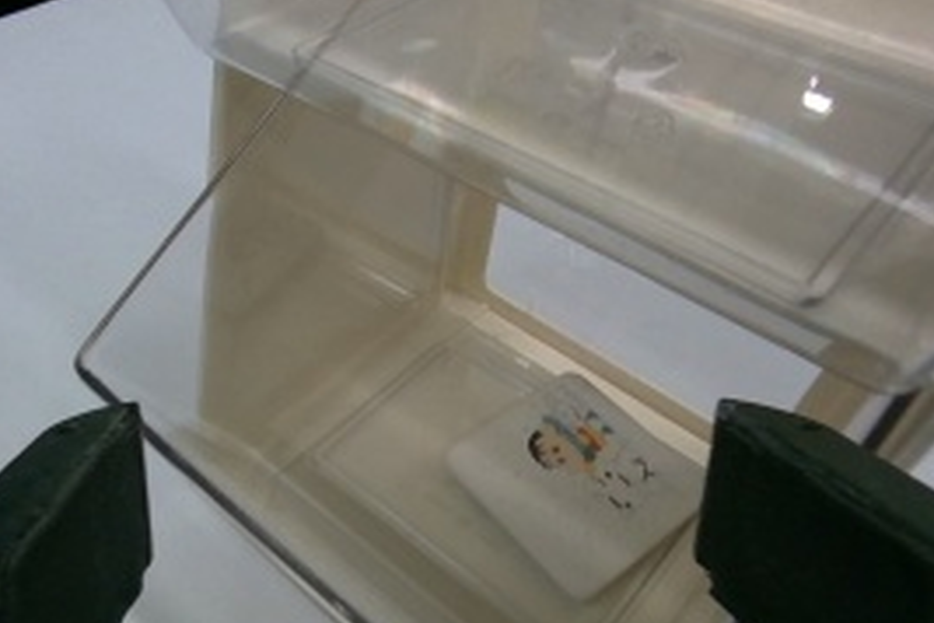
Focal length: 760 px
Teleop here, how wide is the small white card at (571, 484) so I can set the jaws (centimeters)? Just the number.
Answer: 5.8
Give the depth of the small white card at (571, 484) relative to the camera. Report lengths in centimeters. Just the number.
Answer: 23.2
